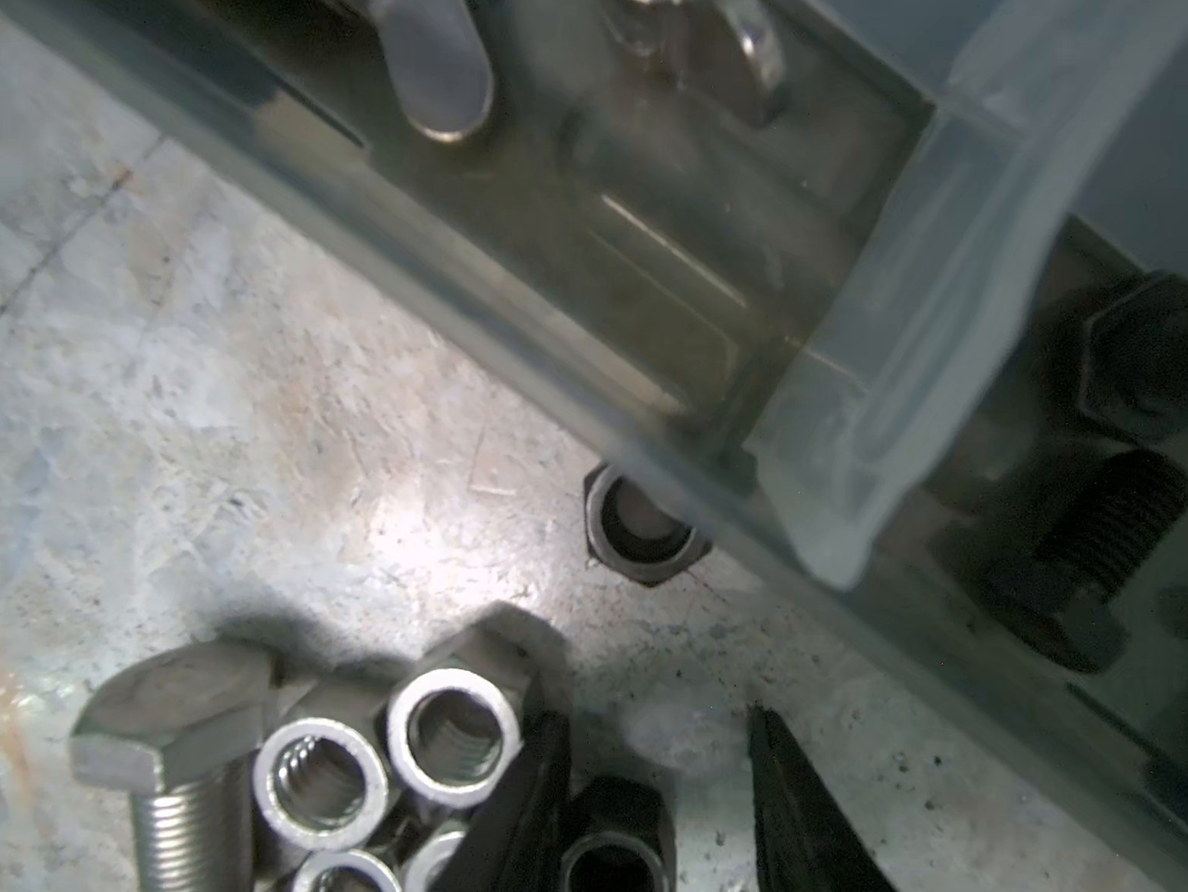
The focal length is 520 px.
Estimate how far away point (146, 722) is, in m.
0.08
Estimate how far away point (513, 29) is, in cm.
8.4
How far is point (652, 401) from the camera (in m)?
0.09
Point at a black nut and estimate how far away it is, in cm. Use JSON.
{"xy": [647, 545], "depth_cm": 8.5}
